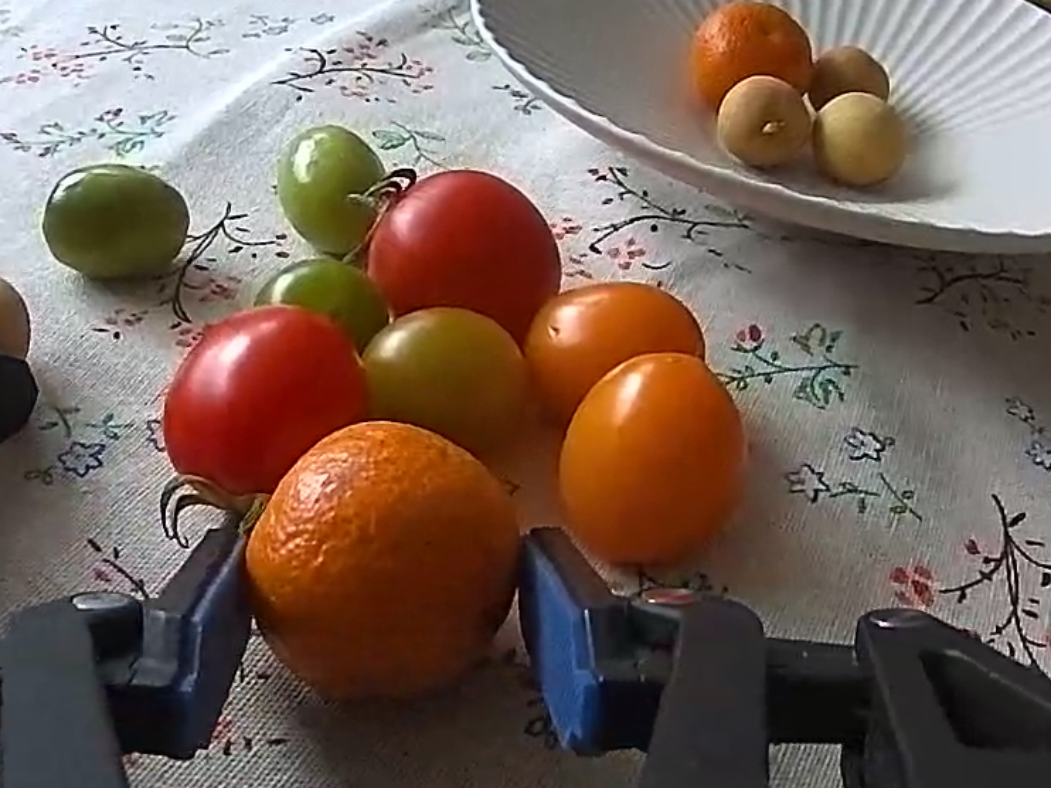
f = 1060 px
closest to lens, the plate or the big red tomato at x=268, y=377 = big red tomato
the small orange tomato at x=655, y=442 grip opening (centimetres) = 3.0
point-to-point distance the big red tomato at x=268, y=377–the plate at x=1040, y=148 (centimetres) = 22.8
